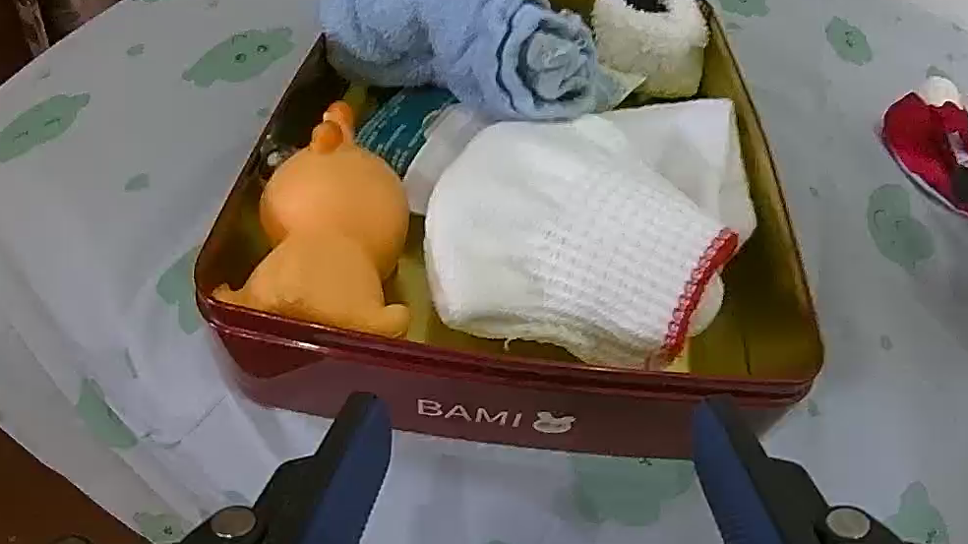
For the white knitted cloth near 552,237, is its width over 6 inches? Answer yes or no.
No.
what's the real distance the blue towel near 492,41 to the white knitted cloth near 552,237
2.7 inches.
